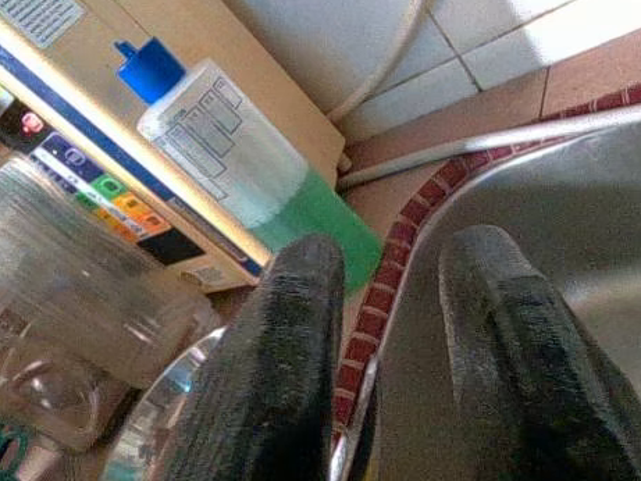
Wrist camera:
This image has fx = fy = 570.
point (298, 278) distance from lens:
3.1 in
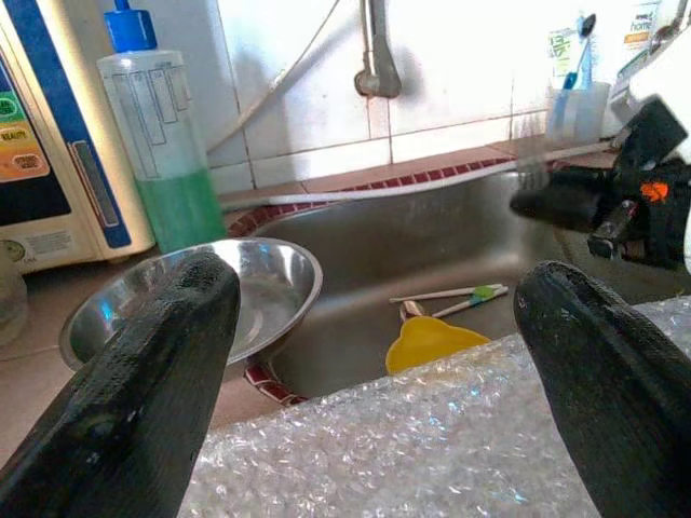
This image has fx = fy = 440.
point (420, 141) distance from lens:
23.7 in
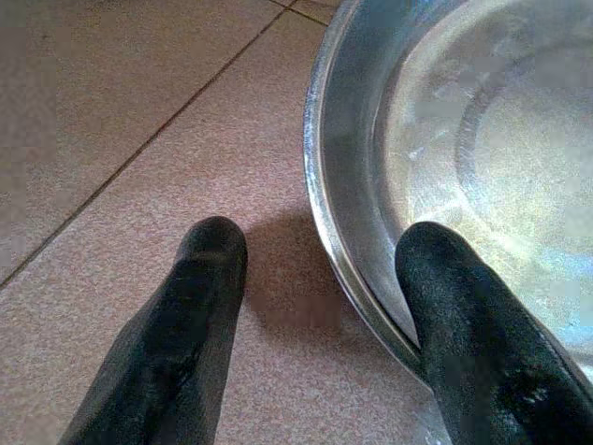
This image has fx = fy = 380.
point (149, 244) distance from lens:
4.3 in
